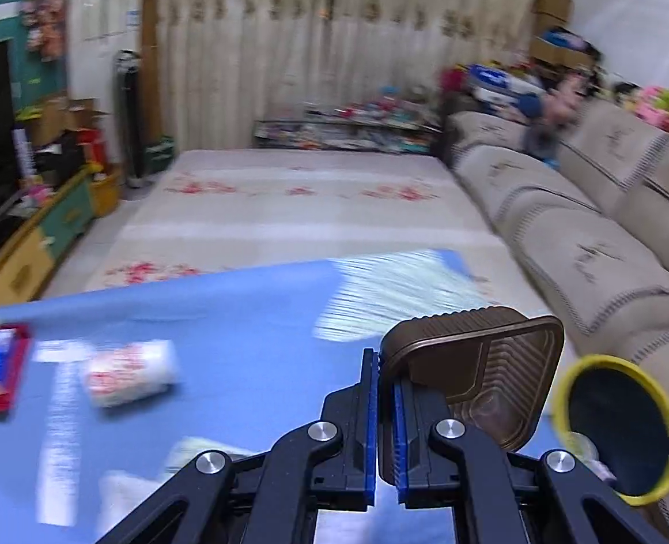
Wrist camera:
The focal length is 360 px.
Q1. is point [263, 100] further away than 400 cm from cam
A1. Nope.

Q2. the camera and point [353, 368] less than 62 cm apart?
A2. Yep.

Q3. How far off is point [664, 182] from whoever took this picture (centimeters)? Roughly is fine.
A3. 106

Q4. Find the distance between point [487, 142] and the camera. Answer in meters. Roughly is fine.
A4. 1.83

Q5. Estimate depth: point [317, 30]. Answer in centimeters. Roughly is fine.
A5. 222

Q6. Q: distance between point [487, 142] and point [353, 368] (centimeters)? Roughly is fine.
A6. 192

